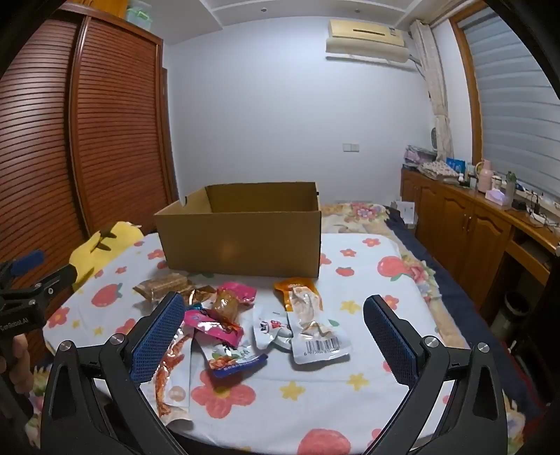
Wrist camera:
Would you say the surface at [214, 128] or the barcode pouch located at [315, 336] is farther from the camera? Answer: surface at [214, 128]
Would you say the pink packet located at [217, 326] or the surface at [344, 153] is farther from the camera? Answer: surface at [344, 153]
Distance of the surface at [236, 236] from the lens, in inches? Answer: 13.7
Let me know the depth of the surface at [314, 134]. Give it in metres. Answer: 1.965
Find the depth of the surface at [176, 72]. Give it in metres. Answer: 1.770
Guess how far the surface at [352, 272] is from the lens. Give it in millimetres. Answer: 368
